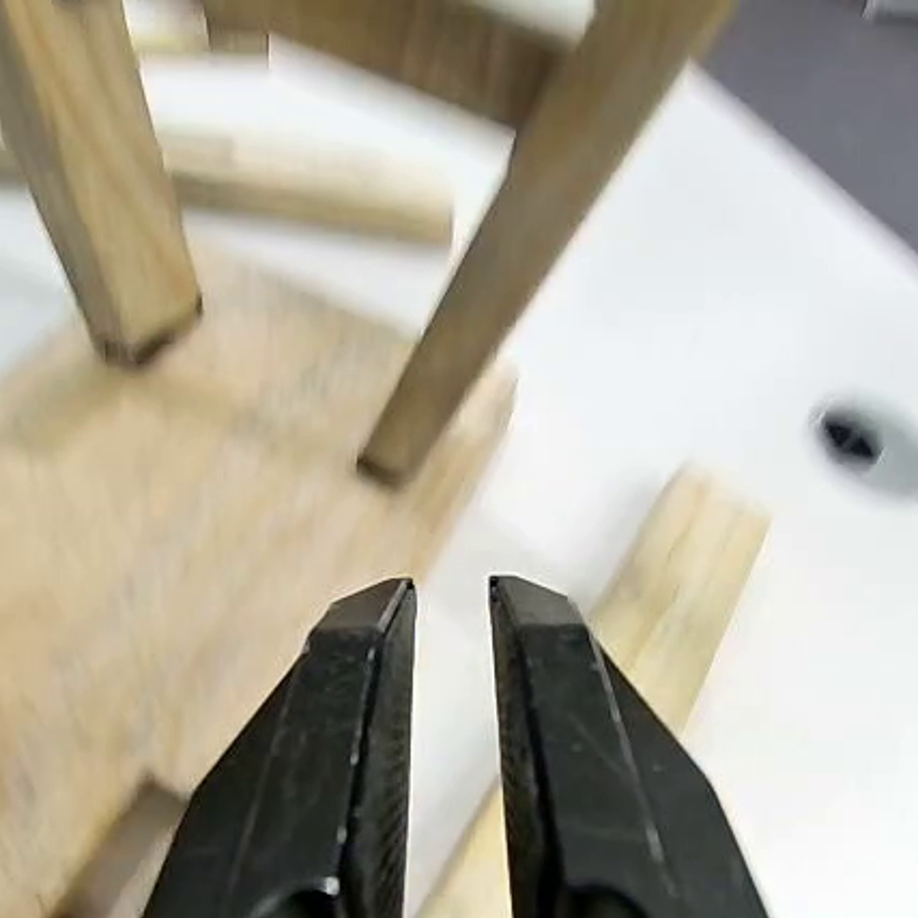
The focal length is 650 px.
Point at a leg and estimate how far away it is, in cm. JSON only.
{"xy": [56, 59], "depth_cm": 13.4}
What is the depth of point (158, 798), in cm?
14.6
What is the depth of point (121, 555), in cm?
16.9
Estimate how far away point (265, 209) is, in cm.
27.3
